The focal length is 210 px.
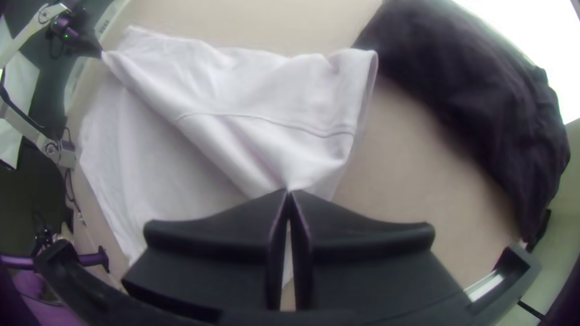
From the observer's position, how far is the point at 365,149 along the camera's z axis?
188 millimetres

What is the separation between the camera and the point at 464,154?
15.9 cm

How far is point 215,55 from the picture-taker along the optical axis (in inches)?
9.69

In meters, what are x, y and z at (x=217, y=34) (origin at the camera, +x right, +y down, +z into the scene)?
(-0.108, -0.154, 0.266)

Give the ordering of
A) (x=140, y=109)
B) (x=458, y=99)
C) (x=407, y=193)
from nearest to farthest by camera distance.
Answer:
(x=458, y=99) → (x=407, y=193) → (x=140, y=109)

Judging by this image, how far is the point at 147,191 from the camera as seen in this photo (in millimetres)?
245

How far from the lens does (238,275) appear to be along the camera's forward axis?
37mm

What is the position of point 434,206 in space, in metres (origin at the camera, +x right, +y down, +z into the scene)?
(0.141, 0.066, 0.160)

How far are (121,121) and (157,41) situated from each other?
16.2 cm

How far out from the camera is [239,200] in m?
0.206

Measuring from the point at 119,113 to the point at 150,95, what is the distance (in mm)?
142

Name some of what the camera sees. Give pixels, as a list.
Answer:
- shirt (241, 139)

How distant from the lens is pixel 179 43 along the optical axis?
0.870 feet

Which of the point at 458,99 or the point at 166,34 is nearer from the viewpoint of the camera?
the point at 458,99

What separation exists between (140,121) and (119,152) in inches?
3.26

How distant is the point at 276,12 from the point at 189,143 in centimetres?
20.9

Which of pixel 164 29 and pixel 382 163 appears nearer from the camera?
pixel 382 163

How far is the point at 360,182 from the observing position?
0.184m
